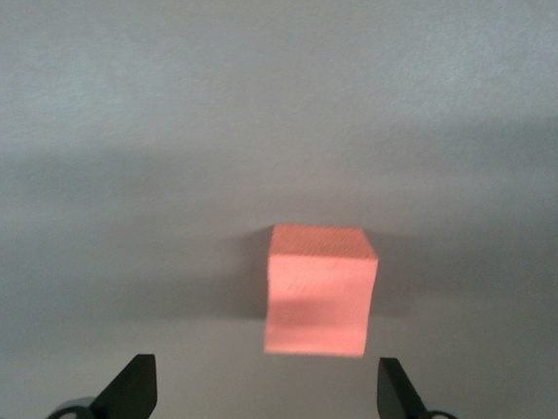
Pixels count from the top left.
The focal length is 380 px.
Q: Ignore everything else; how wide is the orange block at (321,271)?
A: Approximately 56 millimetres.
Q: Whats the length of the orange block at (321,271)
A: Approximately 81 millimetres.
Q: What's the depth of the orange block at (321,271) in this frame?
A: Approximately 203 millimetres.
